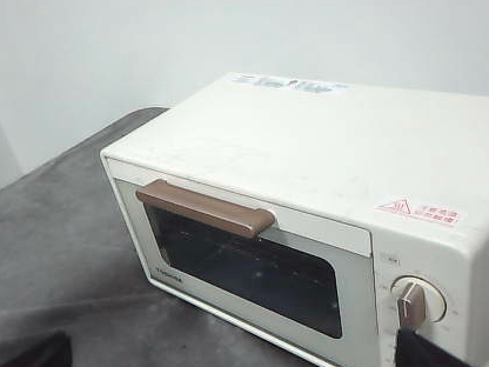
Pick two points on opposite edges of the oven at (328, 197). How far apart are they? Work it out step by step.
True span ≈ 26.7 cm
Opposite edges: (312, 363), (339, 84)
Span in pixels = √((339 - 312)² + (363 - 84)²) = 280 px
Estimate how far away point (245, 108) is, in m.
0.525
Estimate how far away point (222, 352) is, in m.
0.544
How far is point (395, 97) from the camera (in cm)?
48.0
